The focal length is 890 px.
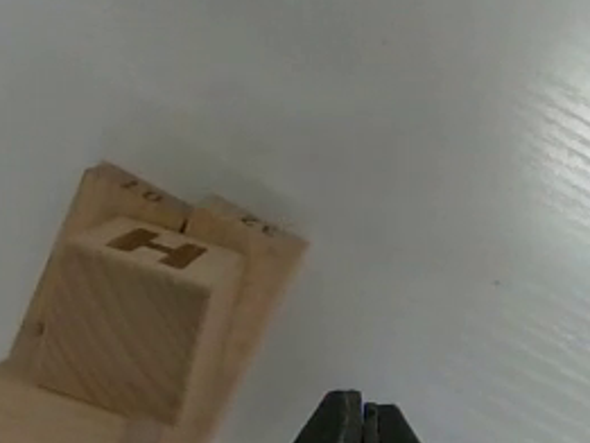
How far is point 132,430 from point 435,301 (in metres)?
0.072

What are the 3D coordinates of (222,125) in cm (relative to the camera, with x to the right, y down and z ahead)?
(-1.6, -2.1, 20.4)

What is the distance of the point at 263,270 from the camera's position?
0.194 m

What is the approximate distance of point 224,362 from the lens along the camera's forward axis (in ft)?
0.657

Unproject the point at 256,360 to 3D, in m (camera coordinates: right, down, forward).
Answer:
(-0.009, 0.033, 0.212)

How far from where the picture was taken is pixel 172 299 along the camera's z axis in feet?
0.549

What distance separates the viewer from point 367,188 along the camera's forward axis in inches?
7.87

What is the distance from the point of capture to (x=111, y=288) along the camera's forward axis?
0.169m

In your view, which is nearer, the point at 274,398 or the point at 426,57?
the point at 426,57

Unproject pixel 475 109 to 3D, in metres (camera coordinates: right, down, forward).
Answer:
(0.039, -0.024, 0.193)

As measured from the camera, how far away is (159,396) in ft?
0.561

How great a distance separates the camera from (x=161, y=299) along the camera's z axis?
0.551ft

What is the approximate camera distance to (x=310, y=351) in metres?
0.209

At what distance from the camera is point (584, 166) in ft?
0.623

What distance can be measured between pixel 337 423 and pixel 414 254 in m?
0.083

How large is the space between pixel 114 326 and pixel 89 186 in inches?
1.62

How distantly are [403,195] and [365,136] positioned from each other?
0.016 m

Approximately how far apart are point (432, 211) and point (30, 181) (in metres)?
0.094

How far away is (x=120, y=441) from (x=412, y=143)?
0.288ft
